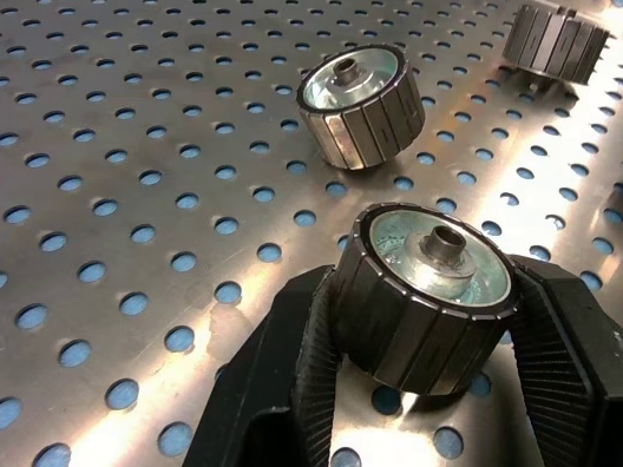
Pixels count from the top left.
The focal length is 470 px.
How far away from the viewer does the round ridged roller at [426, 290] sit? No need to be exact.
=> 8 cm.
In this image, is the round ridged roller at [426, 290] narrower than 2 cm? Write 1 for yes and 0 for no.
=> 0
